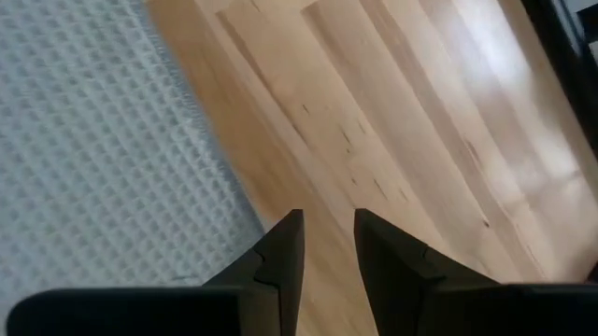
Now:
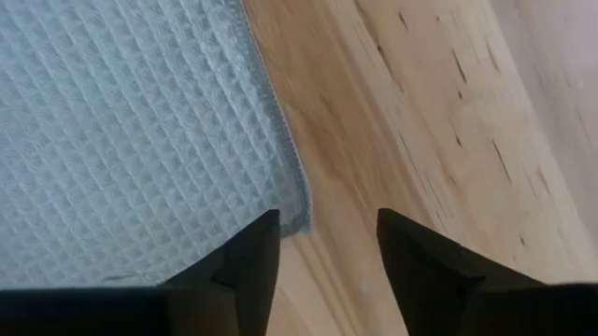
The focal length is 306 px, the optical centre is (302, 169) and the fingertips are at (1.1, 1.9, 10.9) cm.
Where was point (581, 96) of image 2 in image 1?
[411, 144]
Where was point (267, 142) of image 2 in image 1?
[228, 200]
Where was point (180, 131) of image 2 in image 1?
[157, 201]
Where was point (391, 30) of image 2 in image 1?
[299, 115]
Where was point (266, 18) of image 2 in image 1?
[218, 114]
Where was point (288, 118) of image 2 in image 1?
[241, 180]
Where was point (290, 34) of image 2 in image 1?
[236, 123]
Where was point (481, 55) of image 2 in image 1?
[355, 125]
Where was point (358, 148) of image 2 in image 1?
[292, 195]
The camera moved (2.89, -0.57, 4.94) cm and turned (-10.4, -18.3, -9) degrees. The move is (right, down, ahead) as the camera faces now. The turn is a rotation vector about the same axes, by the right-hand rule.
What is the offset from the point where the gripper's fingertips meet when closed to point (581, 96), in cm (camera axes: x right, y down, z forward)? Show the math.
Match in image 1: (411, 144)
Lens distortion: small, but there's too little parallax to triangulate reliably
Depth ≈ 12.2 cm
Right of the camera ≈ 11.3 cm
Down from the camera ≈ -2.9 cm
Offset = (right, down, depth) - fingertips = (11.3, -2.9, 12.2) - (1.1, 1.9, 10.9) = (10.2, -4.8, 1.3) cm
Would closing now pinch that exact spot? no
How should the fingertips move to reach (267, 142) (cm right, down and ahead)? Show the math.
Match in image 1: (228, 200)
Lens distortion: small
Corrected for the turn = (228, 200) rotated by (10.4, 18.3, 9) degrees = (328, 140)
Shift in x = 328 - 267 = 61 px
Pixels from centre = 328 - 302 = 26 px
Depth = (focal length * move right - pixels from centre * move ahead) / shift = (306 * 2.89 - 26 * 4.94) / 61 = (884.34 - 128.44) / 61 = 755.9 / 61 = 12.4 cm
Right of the camera = (x - centre x) * depth / focal length = (267 - 302) * 12.4 / 306 = -1.4 cm
Down from the camera = (y - centre y) * depth / focal length = (142 - 169) * 12.4 / 306 = -1.1 cm
Offset = (right, down, depth) - fingertips = (-1.4, -1.1, 12.4) - (1.1, 1.9, 10.9) = (-2.5, -3.0, 1.5) cm
Would closing now pinch that exact spot? no
